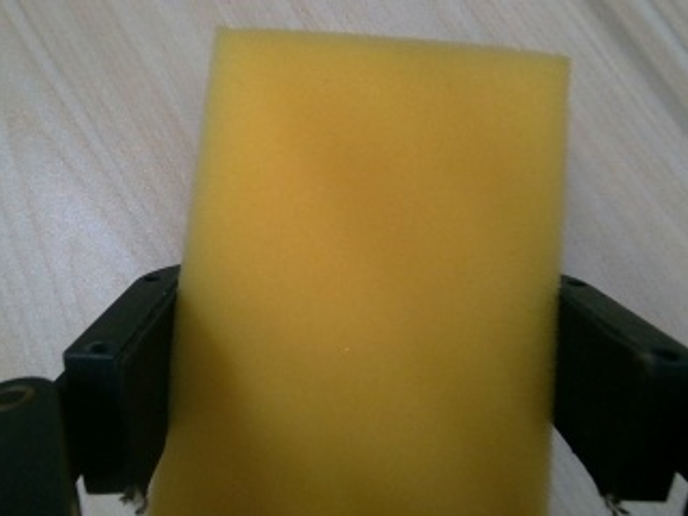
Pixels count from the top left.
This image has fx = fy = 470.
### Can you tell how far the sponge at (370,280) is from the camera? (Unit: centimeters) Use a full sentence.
The sponge at (370,280) has a depth from the camera of 8.2cm.

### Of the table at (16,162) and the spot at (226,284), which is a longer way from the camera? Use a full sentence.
When the table at (16,162) and the spot at (226,284) are compared by camera distance, the farther is the table at (16,162).

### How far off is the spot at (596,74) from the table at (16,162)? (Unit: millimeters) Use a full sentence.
The direct distance between the table at (16,162) and the spot at (596,74) works out to 155mm.

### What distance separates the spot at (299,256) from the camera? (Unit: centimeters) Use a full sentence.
The estimated depth of the spot at (299,256) from the camera is 8.2cm.

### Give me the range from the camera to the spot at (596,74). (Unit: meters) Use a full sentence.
The camera is separated from the spot at (596,74) by 0.127m.

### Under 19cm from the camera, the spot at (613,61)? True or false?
True

